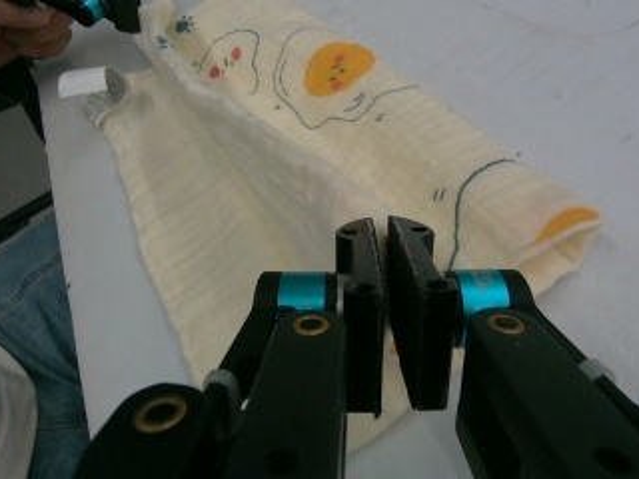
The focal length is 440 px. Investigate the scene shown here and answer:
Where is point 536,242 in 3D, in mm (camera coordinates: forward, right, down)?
(128, 65, 1)

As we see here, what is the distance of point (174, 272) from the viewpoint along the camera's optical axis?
0.20 m

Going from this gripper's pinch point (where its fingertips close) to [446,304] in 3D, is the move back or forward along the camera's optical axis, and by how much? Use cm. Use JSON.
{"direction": "back", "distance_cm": 3.6}

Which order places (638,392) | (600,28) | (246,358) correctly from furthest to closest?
(600,28), (638,392), (246,358)

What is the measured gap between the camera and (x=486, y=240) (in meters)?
0.14

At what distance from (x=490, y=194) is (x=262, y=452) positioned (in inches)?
4.86

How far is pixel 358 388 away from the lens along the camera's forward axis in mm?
79

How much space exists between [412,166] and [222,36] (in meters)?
0.18

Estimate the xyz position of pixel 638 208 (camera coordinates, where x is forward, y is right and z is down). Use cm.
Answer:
(14.0, 10.6, -1.0)

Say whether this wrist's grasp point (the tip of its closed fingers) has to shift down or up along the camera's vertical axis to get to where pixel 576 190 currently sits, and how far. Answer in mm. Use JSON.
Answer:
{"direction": "up", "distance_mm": 24}

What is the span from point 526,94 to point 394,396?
0.457 feet

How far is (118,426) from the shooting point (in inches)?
2.09

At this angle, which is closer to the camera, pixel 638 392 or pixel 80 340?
pixel 638 392

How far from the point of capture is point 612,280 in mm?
130

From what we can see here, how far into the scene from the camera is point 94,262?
22.2cm

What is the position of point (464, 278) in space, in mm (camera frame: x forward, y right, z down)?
(82, 28, 7)

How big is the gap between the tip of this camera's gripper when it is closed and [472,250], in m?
0.05

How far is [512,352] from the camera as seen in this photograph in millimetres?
62

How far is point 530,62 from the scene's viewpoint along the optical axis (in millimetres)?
194

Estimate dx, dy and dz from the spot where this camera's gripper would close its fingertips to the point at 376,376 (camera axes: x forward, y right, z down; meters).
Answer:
(-0.033, -0.002, 0.019)

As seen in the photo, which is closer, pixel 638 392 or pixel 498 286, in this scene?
pixel 498 286

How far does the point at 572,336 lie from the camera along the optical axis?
126 millimetres

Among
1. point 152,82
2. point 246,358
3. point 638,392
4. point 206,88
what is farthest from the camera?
point 152,82

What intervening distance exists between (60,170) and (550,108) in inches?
11.18

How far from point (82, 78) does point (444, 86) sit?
0.21 m

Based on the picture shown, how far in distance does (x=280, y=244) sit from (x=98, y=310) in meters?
0.09

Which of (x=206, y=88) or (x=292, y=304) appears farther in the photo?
(x=206, y=88)
